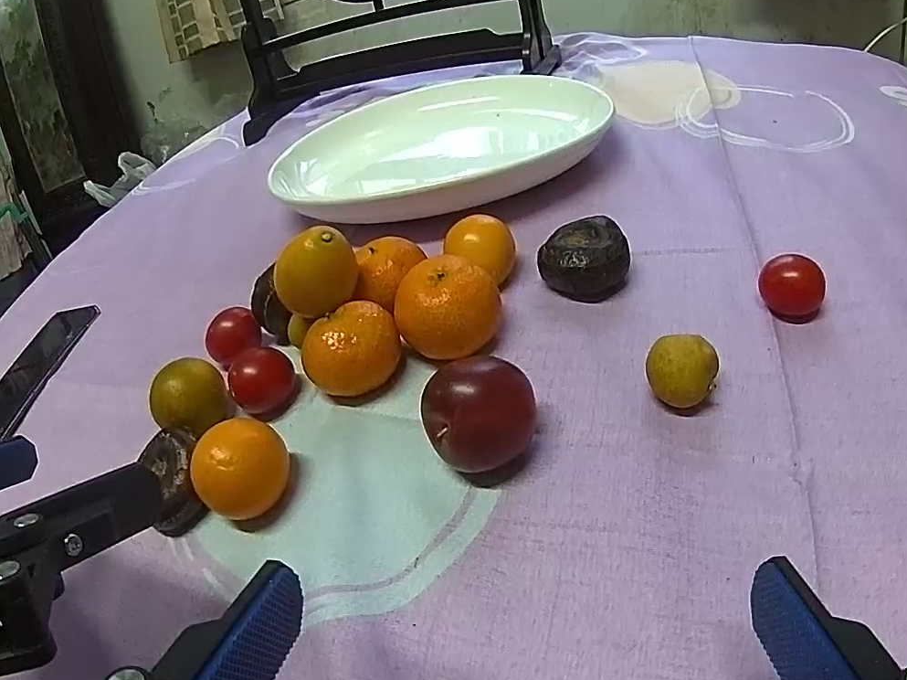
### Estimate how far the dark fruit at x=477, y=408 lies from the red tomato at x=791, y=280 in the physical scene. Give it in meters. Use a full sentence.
The actual distance between the red tomato at x=791, y=280 and the dark fruit at x=477, y=408 is close to 0.147 meters.

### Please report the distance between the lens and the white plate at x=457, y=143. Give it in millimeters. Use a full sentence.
The camera is separated from the white plate at x=457, y=143 by 404 millimeters.

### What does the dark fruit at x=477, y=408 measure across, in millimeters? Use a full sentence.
Side to side, the width of the dark fruit at x=477, y=408 is about 38 millimeters.

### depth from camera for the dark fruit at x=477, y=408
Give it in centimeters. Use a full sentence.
The dark fruit at x=477, y=408 lies at roughly 18.0 centimeters from the camera.

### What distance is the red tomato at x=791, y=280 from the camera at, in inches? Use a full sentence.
In camera coordinates, the red tomato at x=791, y=280 has a depth of 8.7 inches.

